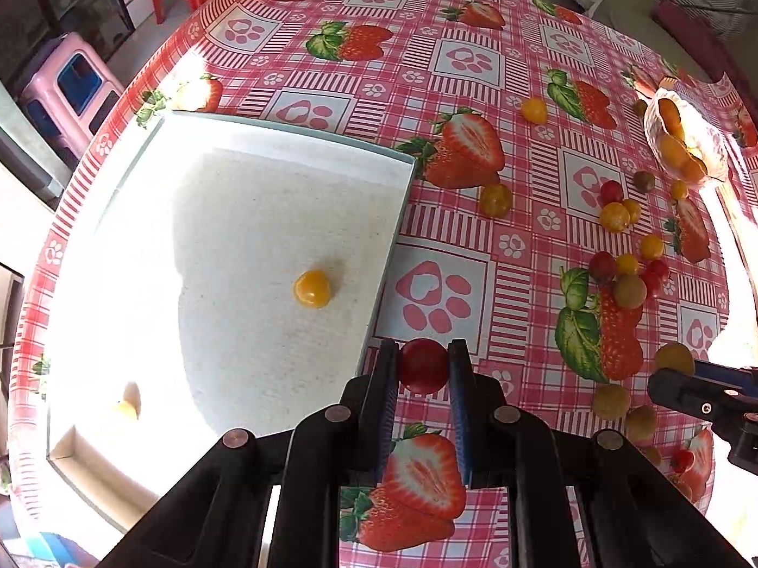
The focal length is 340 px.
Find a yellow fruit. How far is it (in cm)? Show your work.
Location: (313, 286)
Opposite edges: (309, 271), (314, 307)
Size in pixels = √((314 - 309)² + (307 - 271)²) = 36 px
True size ≈ 2.0 cm
Distance from the camera = focal length · true size / size in pixels = 340 · 2.0 / 36 = 18.9 cm
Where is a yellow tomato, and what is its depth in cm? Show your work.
Location: (494, 200)
Opposite edges: (479, 203), (512, 198)
Size in pixels = √((512 - 479)² + (203 - 198)²) = 33 px
True size ≈ 2.3 cm
Distance from the camera = focal length · true size / size in pixels = 340 · 2.3 / 33 = 23.7 cm
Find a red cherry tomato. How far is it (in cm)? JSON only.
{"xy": [421, 367], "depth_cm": 11.4}
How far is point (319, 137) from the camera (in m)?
0.200
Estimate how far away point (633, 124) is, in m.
0.308
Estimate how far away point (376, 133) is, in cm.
24.5
